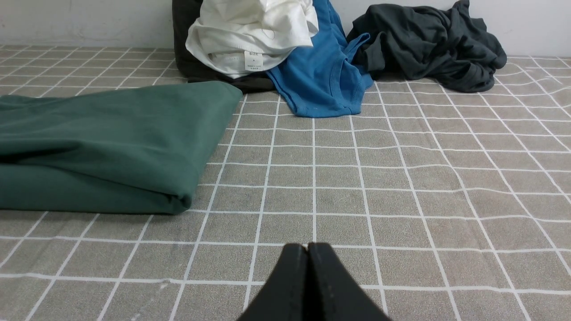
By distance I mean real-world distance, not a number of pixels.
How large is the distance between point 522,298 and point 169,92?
0.408m

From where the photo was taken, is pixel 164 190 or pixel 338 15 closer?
pixel 164 190

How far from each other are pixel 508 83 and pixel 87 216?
1.989 feet

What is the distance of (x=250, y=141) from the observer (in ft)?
1.561

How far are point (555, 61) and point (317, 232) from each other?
628 mm

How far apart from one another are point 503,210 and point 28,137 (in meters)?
0.439

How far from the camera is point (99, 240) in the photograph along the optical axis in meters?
0.340

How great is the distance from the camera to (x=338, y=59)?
1.877ft

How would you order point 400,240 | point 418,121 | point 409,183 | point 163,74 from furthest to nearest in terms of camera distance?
point 163,74 > point 418,121 > point 409,183 > point 400,240

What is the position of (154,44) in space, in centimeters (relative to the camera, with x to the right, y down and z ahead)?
(-26.1, -23.0, 75.8)

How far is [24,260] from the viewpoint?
0.320 meters

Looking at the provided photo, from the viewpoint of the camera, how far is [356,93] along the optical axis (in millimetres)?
559

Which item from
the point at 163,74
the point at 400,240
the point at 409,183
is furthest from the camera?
the point at 163,74

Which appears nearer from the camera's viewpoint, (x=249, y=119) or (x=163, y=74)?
(x=249, y=119)

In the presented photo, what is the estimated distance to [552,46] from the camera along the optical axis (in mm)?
729

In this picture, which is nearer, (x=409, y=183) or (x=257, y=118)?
(x=409, y=183)

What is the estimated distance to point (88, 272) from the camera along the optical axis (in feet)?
1.020

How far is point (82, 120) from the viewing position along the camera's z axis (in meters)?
0.436

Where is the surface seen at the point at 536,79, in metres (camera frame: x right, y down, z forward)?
(0.386, -0.141, 0.648)

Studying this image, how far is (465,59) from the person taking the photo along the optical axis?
62.1 centimetres

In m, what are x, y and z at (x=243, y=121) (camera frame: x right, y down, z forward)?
(-0.065, -0.059, 0.518)

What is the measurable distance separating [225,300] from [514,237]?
0.799ft

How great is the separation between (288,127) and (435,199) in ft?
0.660
